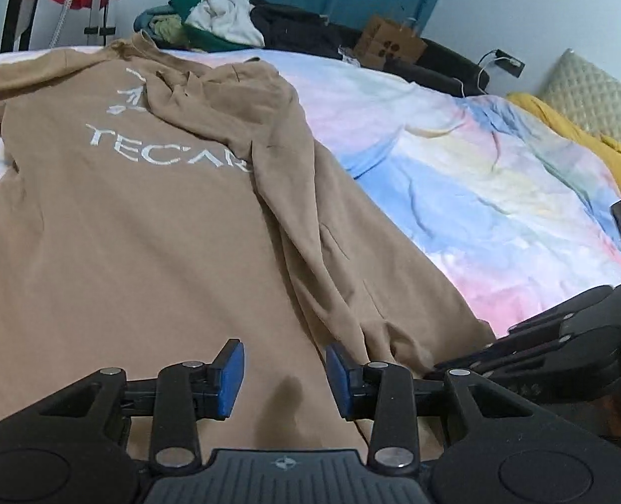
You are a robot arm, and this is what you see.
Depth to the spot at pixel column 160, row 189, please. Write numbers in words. Thirty-one centimetres.
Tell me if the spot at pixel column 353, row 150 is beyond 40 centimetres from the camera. Yes.
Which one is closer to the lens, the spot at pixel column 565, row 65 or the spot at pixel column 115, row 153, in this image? The spot at pixel column 115, row 153.
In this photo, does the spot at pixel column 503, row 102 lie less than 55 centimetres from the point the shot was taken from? No.
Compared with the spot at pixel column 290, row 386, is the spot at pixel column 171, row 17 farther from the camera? Yes.
